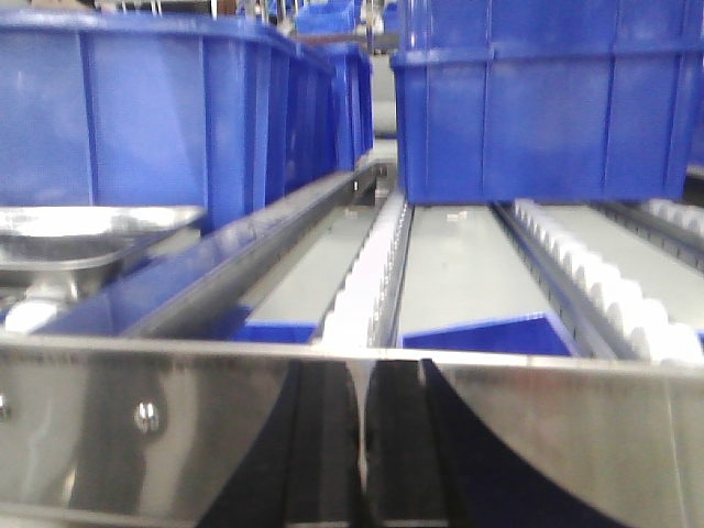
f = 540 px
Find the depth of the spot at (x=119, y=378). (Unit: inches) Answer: 7.0 in.
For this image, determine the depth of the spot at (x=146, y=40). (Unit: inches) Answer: 17.3 in.
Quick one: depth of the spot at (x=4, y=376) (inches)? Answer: 7.0 in.
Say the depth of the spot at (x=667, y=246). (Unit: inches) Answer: 20.3 in.
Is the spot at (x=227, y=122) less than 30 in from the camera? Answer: Yep.
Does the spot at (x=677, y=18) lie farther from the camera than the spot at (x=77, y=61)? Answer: Yep.
